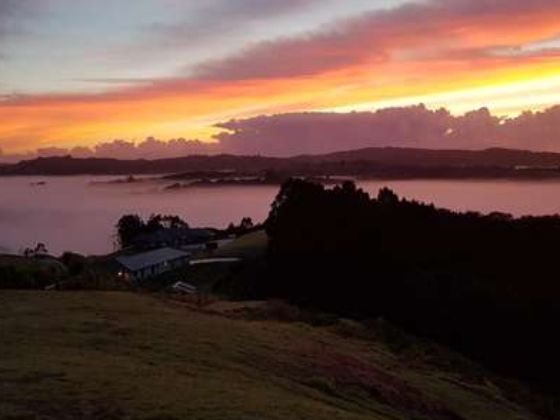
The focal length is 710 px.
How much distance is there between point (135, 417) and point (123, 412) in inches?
17.5

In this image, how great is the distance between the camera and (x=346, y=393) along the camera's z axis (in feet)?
63.8

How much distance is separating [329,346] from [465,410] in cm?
605

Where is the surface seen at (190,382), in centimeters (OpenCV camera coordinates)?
(-206, 398, 1672)

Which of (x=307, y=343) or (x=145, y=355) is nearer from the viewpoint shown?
(x=145, y=355)

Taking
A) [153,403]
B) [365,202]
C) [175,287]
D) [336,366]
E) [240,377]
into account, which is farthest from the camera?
[365,202]

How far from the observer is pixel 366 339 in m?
32.8

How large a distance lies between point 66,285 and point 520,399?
21.3 meters

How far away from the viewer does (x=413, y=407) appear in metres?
20.0

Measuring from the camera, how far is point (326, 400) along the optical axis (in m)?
18.0

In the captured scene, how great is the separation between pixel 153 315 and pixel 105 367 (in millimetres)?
9232

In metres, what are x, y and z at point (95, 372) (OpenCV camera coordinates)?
(-4.30, 3.77, 16.83)

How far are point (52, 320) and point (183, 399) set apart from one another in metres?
10.1

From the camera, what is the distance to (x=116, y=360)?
1853cm

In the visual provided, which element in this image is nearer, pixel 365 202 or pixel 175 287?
pixel 175 287

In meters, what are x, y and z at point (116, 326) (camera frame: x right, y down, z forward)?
(-5.30, 3.77, 23.38)

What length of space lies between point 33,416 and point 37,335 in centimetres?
816

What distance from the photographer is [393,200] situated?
74607 millimetres

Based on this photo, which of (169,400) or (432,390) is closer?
(169,400)

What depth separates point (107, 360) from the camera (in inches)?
724

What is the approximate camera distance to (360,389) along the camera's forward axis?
20.3m

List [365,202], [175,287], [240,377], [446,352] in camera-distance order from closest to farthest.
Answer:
[240,377]
[446,352]
[175,287]
[365,202]

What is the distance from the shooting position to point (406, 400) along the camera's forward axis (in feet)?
67.2
